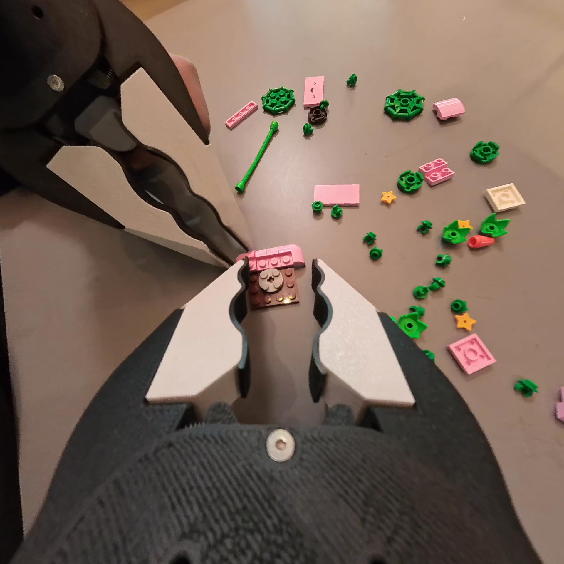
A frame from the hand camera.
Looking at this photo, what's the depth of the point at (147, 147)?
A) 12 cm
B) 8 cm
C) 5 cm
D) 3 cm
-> A)
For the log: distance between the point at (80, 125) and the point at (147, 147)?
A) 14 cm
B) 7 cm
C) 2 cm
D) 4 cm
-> D)
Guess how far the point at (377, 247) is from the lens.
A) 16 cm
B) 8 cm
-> A)
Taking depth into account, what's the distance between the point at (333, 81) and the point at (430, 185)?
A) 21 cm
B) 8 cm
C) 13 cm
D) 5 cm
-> C)
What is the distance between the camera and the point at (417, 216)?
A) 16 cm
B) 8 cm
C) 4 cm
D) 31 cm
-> A)
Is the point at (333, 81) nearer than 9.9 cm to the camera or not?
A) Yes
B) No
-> B)
